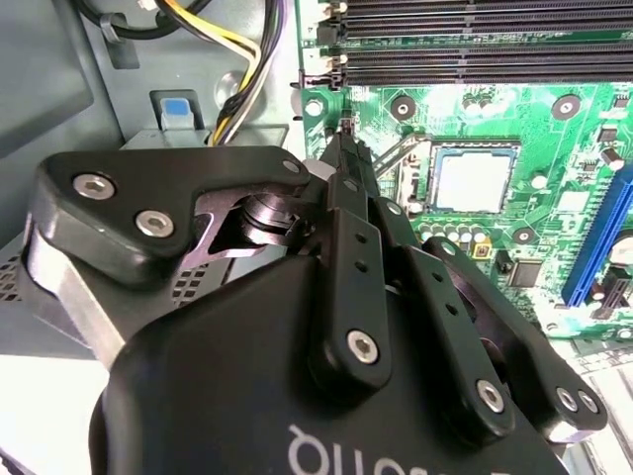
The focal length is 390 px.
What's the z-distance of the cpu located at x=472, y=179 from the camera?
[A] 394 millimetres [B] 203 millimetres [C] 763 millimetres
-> [B] 203 millimetres
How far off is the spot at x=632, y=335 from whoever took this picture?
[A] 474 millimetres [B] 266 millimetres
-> [B] 266 millimetres
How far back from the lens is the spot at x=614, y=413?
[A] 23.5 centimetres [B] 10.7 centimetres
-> [A] 23.5 centimetres
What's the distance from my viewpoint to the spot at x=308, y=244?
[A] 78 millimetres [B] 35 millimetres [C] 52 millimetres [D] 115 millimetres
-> [D] 115 millimetres
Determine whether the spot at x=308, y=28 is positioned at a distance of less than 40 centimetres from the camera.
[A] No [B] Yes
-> [B] Yes
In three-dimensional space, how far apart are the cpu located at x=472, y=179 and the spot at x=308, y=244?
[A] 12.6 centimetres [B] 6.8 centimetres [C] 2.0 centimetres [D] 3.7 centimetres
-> [A] 12.6 centimetres
